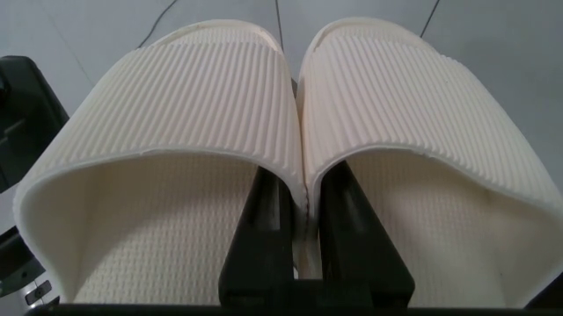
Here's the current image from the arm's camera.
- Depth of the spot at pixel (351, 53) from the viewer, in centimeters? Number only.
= 12.5
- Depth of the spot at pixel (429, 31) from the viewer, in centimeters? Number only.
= 41.1
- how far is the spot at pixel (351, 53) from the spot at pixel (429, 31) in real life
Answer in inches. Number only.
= 14.5
